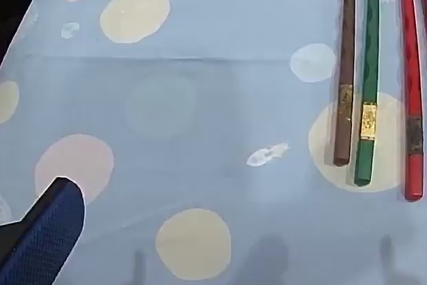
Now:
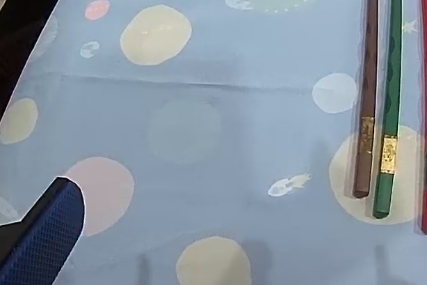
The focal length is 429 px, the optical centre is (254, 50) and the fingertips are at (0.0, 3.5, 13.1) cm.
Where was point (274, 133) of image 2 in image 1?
[252, 104]
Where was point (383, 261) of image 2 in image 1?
[366, 229]
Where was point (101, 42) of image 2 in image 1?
[82, 23]
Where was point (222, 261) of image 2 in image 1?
[202, 233]
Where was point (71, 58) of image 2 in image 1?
[52, 40]
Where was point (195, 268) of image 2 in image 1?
[175, 242]
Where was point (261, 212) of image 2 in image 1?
[241, 184]
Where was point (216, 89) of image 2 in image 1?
[194, 63]
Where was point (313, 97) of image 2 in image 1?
[291, 68]
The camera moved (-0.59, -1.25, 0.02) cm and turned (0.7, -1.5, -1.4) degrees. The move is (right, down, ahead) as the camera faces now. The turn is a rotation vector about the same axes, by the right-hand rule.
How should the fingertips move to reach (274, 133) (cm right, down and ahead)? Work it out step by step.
Same point in image 1: (252, 104)
Lens distortion: small
Without the rotation = (252, 104) rotated by (-0.7, 1.5, 1.4) degrees = (262, 109)
Shift in y = 109 − 133 = -24 px
Pixels from centre = 109 − 50 = 59 px
Depth = (focal length × move down − pixels from centre × move ahead) ÷ shift = (429 × (-1.25) − 59 × 0.02) ÷ (-24) = (-536.25 − 1.18) ÷ (-24) = -537.43 ÷ (-24) = 22.4 cm
Right of the camera = (x − centre x) × depth ÷ focal length = (274 − 254) × 22.4 ÷ 429 = 1.0 cm
Down from the camera = (y − centre y) × depth ÷ focal length = (133 − 50) × 22.4 ÷ 429 = 4.3 cm
Offset = (right, down, depth) − fingertips = (1.0, 4.3, 22.4) − (0.0, 3.5, 13.1) = (1.0, 0.8, 9.3) cm
Between the fingers? no
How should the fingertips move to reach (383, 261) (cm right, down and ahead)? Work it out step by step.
Same point in image 1: (366, 229)
Lens distortion: too large to triangulate
Depth by eye ≈ 16.8 cm
Right of the camera ≈ 5.7 cm
Down from the camera ≈ 9.4 cm
Offset = (right, down, depth) − fingertips = (5.7, 9.4, 16.8) − (0.0, 3.5, 13.1) = (5.7, 5.9, 3.7) cm
Between the fingers? no
